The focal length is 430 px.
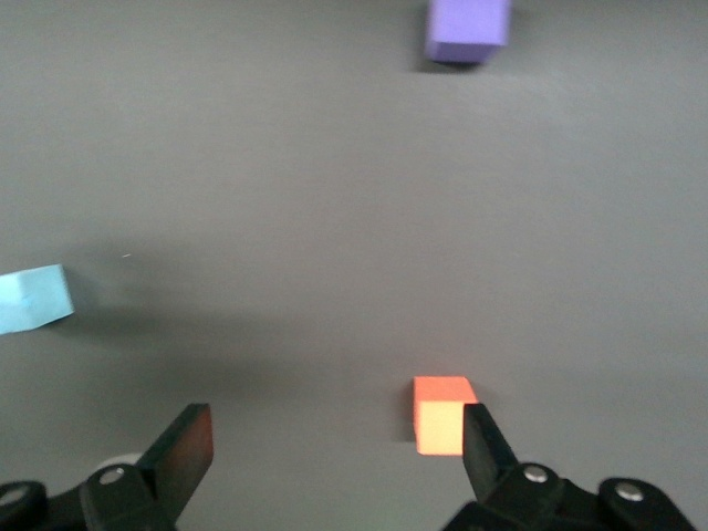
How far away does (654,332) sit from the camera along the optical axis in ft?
1.60

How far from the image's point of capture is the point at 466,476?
0.53m

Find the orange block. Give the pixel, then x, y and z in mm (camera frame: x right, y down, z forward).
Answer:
(443, 416), at (92, 160, 456)

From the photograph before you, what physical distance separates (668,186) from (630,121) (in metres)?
0.08

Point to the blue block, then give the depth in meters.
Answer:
[34, 300], 0.468 meters

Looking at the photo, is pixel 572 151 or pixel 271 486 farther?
pixel 271 486

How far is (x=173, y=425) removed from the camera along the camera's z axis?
0.13 m

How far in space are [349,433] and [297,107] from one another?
38.7 cm

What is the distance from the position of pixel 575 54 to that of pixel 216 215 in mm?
422

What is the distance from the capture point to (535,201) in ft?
1.54

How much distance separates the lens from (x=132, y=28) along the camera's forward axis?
454 mm

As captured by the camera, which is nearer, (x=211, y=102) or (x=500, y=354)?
(x=211, y=102)

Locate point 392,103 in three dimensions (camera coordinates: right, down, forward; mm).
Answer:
(38, -175, 457)

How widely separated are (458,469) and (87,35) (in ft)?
2.15

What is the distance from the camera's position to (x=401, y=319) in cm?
49.9

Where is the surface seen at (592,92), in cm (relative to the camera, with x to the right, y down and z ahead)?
(24.7, -18.4, 44.6)

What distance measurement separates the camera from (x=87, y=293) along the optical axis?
51.2cm

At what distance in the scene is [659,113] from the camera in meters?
0.45
